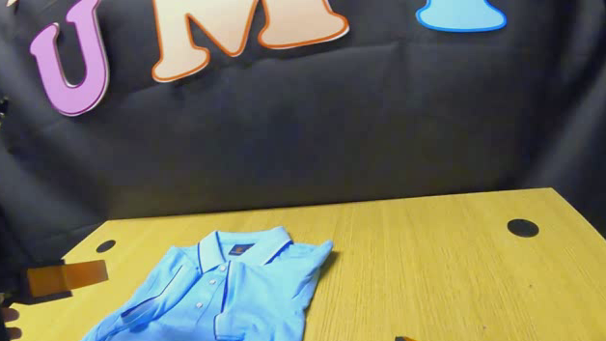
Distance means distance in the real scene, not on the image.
the spot at pixel (537, 88) to the spot at pixel (103, 46) straight line = 83 centimetres
Distance (the spot at pixel (307, 164), the spot at pixel (188, 1)) = 42 centimetres
distance the spot at pixel (335, 85) to the spot at pixel (158, 93) = 33 centimetres
measured depth of the spot at pixel (259, 6) = 45 centimetres
camera-to-spot at pixel (158, 93) distance = 53 centimetres
